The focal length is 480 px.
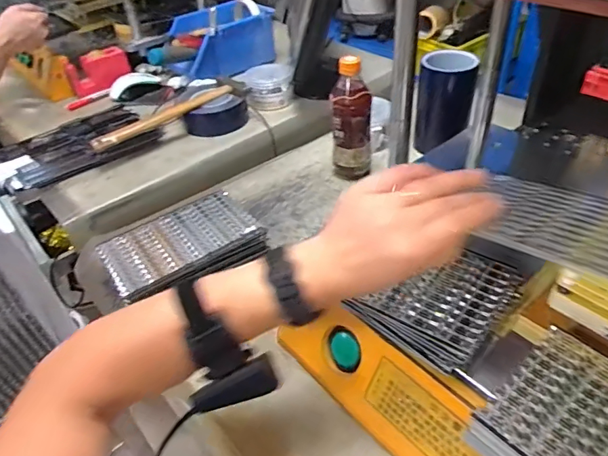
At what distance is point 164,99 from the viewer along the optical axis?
109.8 centimetres

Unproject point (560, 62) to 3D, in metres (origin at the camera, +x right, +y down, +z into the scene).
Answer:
(0.349, -0.225, 0.649)

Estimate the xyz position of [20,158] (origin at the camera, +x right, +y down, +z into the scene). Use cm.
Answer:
(-51.1, -12.5, 85.9)

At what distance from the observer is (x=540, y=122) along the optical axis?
2.285 ft

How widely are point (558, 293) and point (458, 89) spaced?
0.438 m

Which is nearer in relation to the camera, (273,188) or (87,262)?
(87,262)

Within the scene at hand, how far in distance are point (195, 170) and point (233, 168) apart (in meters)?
0.077

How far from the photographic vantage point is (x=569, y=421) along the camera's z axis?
1.080 ft

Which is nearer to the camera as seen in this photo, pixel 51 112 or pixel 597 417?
pixel 597 417

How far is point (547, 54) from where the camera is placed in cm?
64.2

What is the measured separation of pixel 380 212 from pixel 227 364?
0.590 feet

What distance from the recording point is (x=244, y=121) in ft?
3.179

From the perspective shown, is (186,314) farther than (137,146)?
No

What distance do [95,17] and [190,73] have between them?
399 mm

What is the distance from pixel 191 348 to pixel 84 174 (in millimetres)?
609

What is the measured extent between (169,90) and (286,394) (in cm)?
83.9

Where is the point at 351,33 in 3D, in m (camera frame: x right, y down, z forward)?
(0.237, -0.982, 2.406)

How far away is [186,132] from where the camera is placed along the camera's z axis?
93.7 cm

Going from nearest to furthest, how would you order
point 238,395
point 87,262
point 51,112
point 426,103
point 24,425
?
point 24,425
point 238,395
point 87,262
point 426,103
point 51,112

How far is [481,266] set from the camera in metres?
0.452

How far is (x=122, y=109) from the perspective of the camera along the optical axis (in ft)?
3.400

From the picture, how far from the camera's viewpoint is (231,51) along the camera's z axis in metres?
1.116

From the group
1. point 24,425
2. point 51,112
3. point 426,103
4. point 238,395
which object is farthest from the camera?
point 51,112
